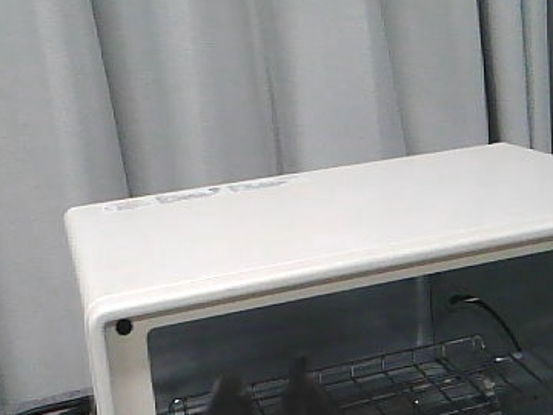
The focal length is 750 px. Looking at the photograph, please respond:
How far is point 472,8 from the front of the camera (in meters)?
0.77

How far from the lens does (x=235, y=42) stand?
683mm

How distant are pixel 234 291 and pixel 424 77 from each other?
0.49 metres

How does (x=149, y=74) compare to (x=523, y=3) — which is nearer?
(x=149, y=74)

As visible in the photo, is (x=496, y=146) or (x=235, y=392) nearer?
(x=235, y=392)

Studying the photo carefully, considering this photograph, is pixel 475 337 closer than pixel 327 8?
Yes

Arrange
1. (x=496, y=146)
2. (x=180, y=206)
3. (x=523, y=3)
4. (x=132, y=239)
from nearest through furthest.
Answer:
(x=132, y=239) → (x=180, y=206) → (x=496, y=146) → (x=523, y=3)

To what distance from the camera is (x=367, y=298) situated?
1.841 ft

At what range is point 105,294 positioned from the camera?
34.9 cm

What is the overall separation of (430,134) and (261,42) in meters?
0.21

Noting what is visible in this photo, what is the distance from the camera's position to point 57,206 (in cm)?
66.2

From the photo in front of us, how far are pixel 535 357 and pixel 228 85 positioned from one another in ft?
1.14

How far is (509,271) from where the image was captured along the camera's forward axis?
20.07 inches

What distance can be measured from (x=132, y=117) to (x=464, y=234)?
0.38 metres

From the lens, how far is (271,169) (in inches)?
28.87

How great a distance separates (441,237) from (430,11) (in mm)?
425

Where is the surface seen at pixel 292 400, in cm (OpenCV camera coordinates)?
(0.2, 2.6, 10.3)

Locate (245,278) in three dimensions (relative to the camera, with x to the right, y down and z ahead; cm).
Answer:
(-1.5, 3.4, 35.7)

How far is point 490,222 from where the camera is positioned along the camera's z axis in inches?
16.19

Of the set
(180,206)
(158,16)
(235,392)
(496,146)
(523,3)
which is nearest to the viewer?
(235,392)

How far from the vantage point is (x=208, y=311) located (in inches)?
13.85

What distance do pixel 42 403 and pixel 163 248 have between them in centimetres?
34.0

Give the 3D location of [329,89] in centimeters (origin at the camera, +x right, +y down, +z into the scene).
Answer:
(4.9, -10.9, 70.7)
